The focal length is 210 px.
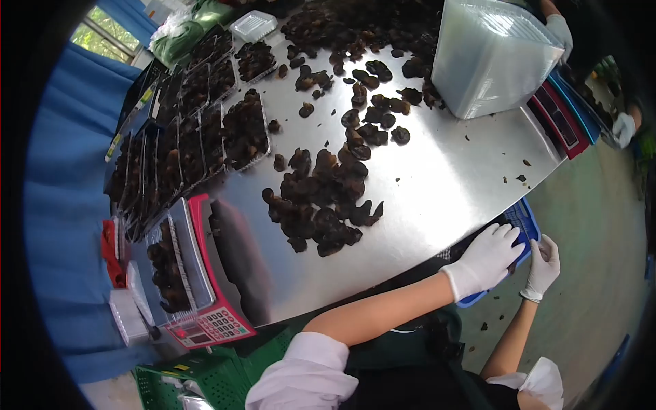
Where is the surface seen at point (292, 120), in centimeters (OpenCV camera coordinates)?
(-11.2, -19.6, 42.9)

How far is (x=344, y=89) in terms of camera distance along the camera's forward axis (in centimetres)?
41.3

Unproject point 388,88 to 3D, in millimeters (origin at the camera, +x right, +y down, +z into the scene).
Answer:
(98, -262, 396)

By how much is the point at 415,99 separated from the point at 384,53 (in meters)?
0.186

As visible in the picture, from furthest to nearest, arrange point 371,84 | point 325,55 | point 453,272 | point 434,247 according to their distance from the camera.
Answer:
point 325,55 → point 371,84 → point 434,247 → point 453,272

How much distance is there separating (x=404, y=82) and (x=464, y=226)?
1.078 feet

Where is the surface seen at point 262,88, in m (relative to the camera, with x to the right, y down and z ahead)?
(-0.219, -0.324, 0.471)

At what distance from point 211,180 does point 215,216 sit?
10.5 centimetres

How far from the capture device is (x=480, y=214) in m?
0.325

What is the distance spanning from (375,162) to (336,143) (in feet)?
0.274

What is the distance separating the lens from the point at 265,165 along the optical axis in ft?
1.376

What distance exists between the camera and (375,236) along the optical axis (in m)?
0.357

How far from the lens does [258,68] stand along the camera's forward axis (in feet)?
1.489

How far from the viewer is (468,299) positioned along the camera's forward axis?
73.4 cm

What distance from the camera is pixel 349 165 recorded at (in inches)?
14.10

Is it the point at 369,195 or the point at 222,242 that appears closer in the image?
the point at 369,195

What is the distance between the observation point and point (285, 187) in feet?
1.265

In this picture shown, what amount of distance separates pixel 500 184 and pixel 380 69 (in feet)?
1.170

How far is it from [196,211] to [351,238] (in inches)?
12.61

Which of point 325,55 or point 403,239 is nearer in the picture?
point 403,239

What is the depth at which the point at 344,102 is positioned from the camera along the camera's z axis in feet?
1.331

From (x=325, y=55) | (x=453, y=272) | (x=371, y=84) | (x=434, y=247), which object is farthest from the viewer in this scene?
(x=325, y=55)
